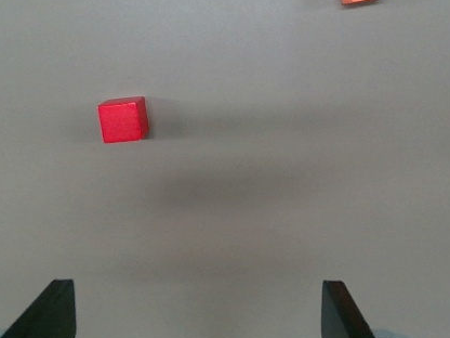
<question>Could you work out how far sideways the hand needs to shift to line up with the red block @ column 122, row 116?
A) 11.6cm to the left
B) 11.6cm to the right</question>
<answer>A)</answer>
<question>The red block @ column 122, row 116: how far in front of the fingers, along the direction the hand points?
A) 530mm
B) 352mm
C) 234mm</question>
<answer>B)</answer>
